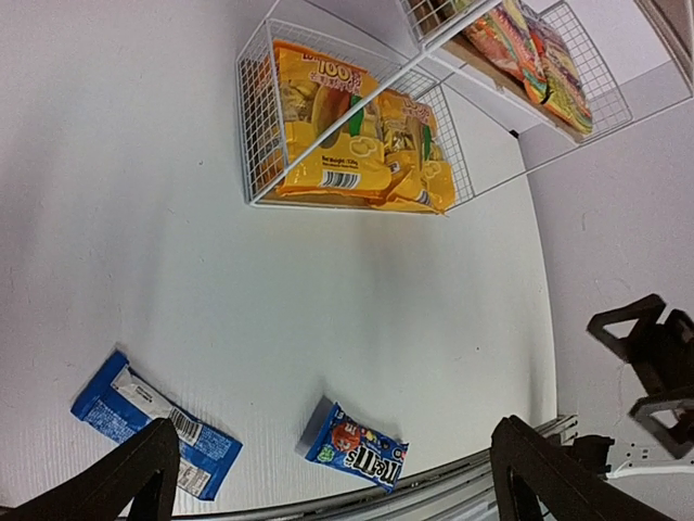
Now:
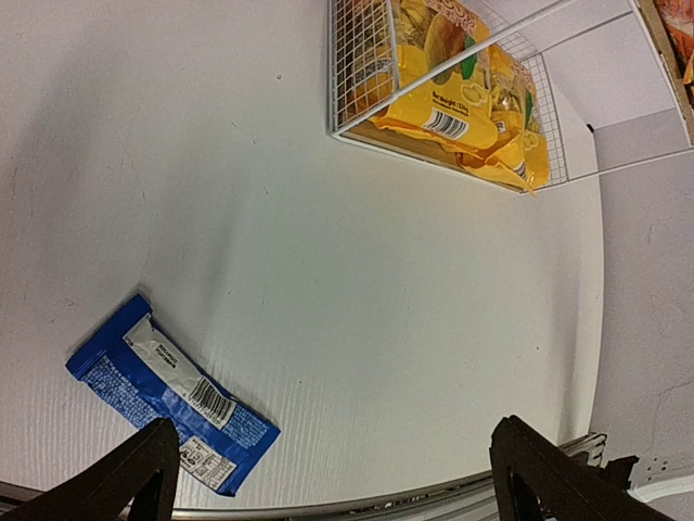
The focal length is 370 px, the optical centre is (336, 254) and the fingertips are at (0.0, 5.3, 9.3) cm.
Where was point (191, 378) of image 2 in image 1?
[164, 408]
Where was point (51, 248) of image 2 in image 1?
[48, 325]
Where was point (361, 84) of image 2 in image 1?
[264, 160]
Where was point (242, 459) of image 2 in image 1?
[214, 469]
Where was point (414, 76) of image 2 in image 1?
[304, 147]
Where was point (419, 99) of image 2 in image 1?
[310, 165]
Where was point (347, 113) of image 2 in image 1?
[258, 184]
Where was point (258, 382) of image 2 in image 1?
[218, 407]
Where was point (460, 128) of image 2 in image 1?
[352, 180]
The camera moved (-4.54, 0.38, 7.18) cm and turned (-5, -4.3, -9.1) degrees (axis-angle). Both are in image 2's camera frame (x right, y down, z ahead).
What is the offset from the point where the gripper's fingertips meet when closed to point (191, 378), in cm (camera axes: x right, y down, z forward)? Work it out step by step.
In image 1: (164, 408)
Lens distortion: too large to triangulate
Estimated depth: about 20.3 cm
Right of the camera: about -8.8 cm
Down from the camera: about 7.5 cm
From the fingertips = (right, down, depth) - fingertips = (-8.8, 7.5, 20.3) - (0.0, 5.3, 9.3) = (-8.8, 2.2, 11.0) cm
Between the fingers? no
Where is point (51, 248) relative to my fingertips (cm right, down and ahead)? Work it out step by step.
In image 1: (48, 325)
Lens distortion: too large to triangulate
Estimated depth: about 17.6 cm
Right of the camera: about -17.1 cm
Down from the camera: about -0.4 cm
From the fingertips = (right, down, depth) - fingertips = (-17.1, -0.4, 17.6) - (0.0, 5.3, 9.3) = (-17.1, -5.7, 8.3) cm
Between the fingers? no
